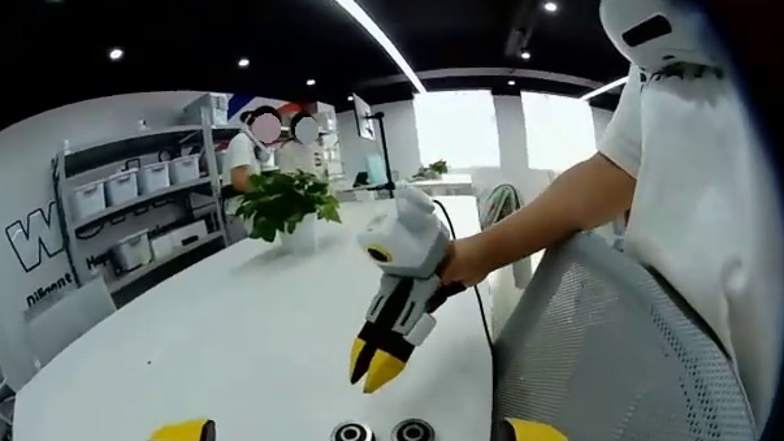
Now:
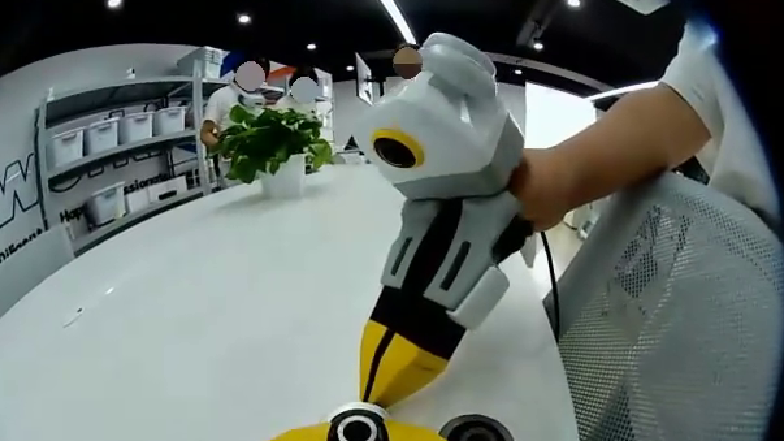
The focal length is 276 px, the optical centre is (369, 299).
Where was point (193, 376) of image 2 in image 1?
[260, 405]
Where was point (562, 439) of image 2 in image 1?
[475, 435]
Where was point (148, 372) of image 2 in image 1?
[227, 405]
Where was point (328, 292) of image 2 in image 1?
[340, 346]
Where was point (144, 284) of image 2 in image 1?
[202, 340]
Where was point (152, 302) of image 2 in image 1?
[215, 356]
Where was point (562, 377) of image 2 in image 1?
[487, 397]
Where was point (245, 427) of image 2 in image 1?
[296, 430]
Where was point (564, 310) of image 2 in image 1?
[506, 347]
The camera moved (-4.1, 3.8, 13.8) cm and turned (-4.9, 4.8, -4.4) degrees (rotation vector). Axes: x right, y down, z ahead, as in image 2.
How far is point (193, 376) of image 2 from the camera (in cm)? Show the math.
Match in image 1: (260, 405)
Lens distortion: too large to triangulate
Depth by eye: about 17.1 cm
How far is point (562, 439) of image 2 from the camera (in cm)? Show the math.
Match in image 1: (475, 435)
Lens distortion: too large to triangulate
Depth by eye: about 12.1 cm
